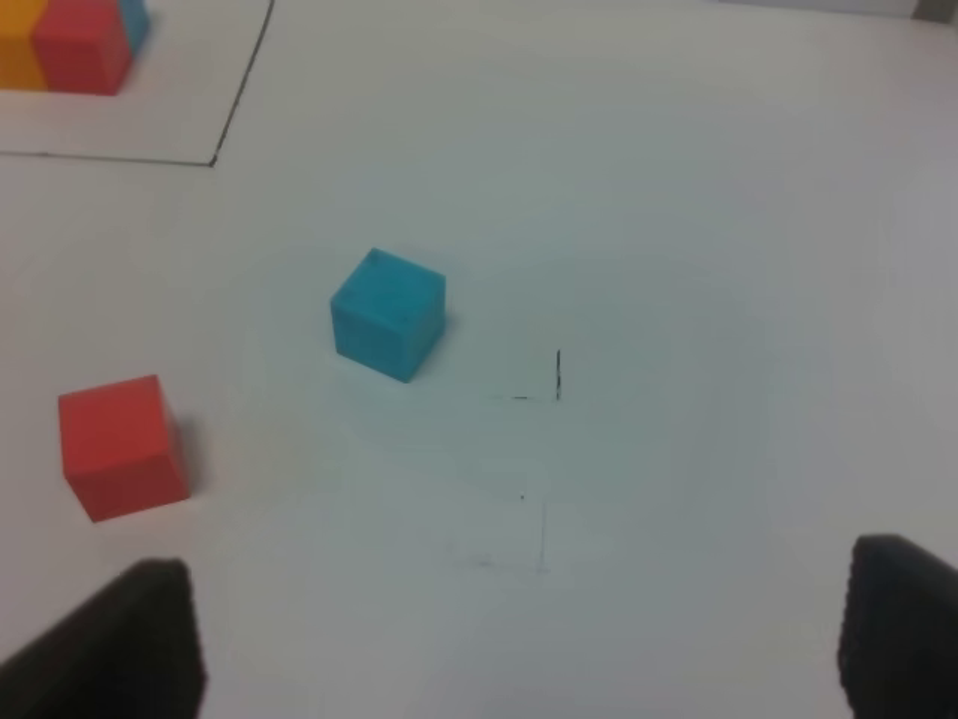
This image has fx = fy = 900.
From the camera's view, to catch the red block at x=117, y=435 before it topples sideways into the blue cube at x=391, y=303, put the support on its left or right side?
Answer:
Right
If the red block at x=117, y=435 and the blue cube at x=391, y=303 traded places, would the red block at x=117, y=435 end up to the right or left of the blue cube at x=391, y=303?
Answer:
Right
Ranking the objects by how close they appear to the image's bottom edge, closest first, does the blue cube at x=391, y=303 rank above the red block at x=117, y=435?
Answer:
No
